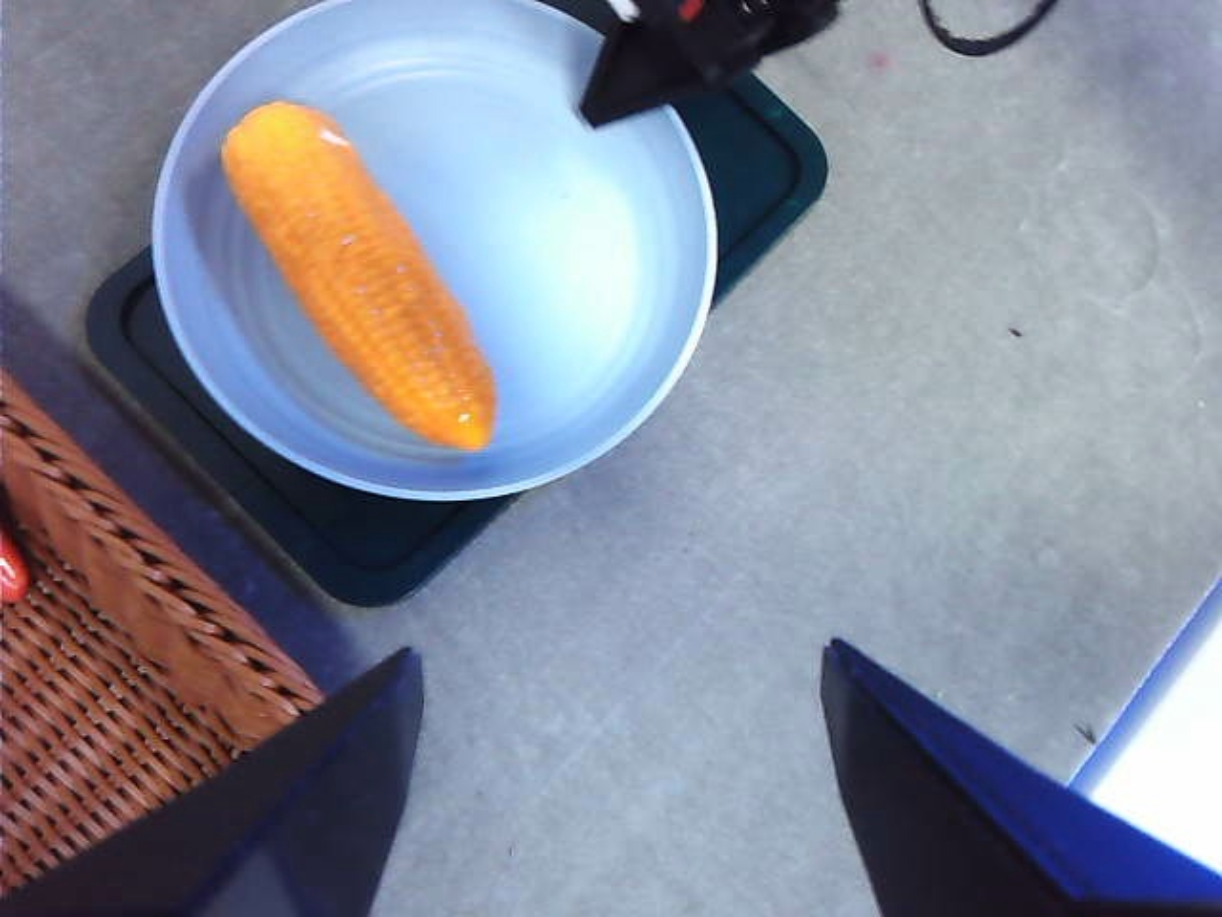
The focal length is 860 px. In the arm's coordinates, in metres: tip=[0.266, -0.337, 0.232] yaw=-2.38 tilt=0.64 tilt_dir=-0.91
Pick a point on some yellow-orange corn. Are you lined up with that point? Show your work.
Yellow-orange corn: pixel (359, 274)
Spot straight below the gripper: (589, 690)
Offset right in the picture ≈ -0.081 m
Offset up in the picture ≈ 0.137 m
Picture right, in the arm's axes = (cos(yaw), sin(yaw)) = (cos(-2.38), sin(-2.38)) = (-0.724, -0.690)
Picture up, in the arm's axes = (-sin(yaw), cos(yaw)) = (0.690, -0.724)
Move = offset right · picture right + offset up · picture up = -0.081 · (-0.724, -0.690) + 0.137 · (0.690, -0.724) = (0.153, -0.043) m
Goal = tip + move = (0.266, -0.337) + (0.153, -0.043) = (0.419, -0.380) m
Distance to move = √(0.153² + (-0.043)²) = 0.159 m
Lined up (within 0.02 m)? 0.159 ≥ 0.02, so no
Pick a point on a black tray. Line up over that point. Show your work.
Black tray: pixel (764, 172)
Spot straight below the gripper: (589, 690)
Offset right in the picture ≈ 0.074 m
Offset up in the picture ≈ 0.215 m
Picture right, in the arm's axes = (cos(yaw), sin(yaw)) = (cos(-2.38), sin(-2.38)) = (-0.724, -0.690)
Picture up, in the arm's axes = (-sin(yaw), cos(yaw)) = (0.690, -0.724)
Move = offset right · picture right + offset up · picture up = 0.074 · (-0.724, -0.690) + 0.215 · (0.690, -0.724) = (0.095, -0.207) m
Goal = tip + move = (0.266, -0.337) + (0.095, -0.207) = (0.361, -0.544) m
Distance to move = √(0.095² + (-0.207)²) = 0.228 m
Lined up to begin with (within 0.02 m)? 0.228 ≥ 0.02, so no
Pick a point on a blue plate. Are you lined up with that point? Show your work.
Blue plate: pixel (575, 251)
Spot straight below the gripper: (589, 690)
Offset right in the picture ≈ -0.008 m
Offset up in the picture ≈ 0.176 m
Picture right, in the arm's axes = (cos(yaw), sin(yaw)) = (cos(-2.38), sin(-2.38)) = (-0.724, -0.690)
Picture up, in the arm's axes = (-sin(yaw), cos(yaw)) = (0.690, -0.724)
Move = offset right · picture right + offset up · picture up = -0.008 · (-0.724, -0.690) + 0.176 · (0.690, -0.724) = (0.127, -0.122) m
Goal = tip + move = (0.266, -0.337) + (0.127, -0.122) = (0.393, -0.459) m
Distance to move = √(0.127² + (-0.122)²) = 0.176 m
Lined up (within 0.02 m)? 0.176 ≥ 0.02, so no
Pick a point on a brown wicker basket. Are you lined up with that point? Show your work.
Brown wicker basket: pixel (96, 669)
Spot straight below the gripper: (589, 690)
Offset right in the picture ≈ -0.170 m
Offset up in the picture ≈ 0.009 m
Picture right, in the arm's axes = (cos(yaw), sin(yaw)) = (cos(-2.38), sin(-2.38)) = (-0.724, -0.690)
Picture up, in the arm's axes = (-sin(yaw), cos(yaw)) = (0.690, -0.724)
Move = offset right · picture right + offset up · picture up = -0.170 · (-0.724, -0.690) + 0.009 · (0.690, -0.724) = (0.129, 0.111) m
Goal = tip + move = (0.266, -0.337) + (0.129, 0.111) = (0.395, -0.226) m
Distance to move = √(0.129² + 0.111²) = 0.170 m
Lined up (within 0.02 m)? 0.170 ≥ 0.02, so no
